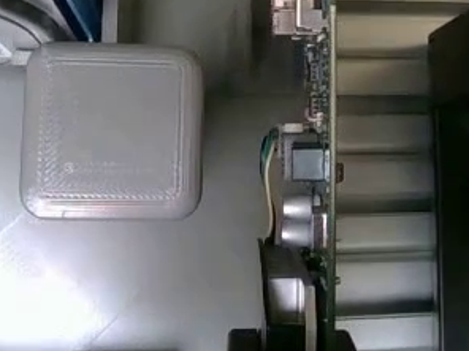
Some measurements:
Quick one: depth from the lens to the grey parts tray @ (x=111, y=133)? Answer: The camera depth at the grey parts tray @ (x=111, y=133) is 98 millimeters.
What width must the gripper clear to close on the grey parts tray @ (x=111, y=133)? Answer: The physical width of the grey parts tray @ (x=111, y=133) comes out to 28 millimeters.
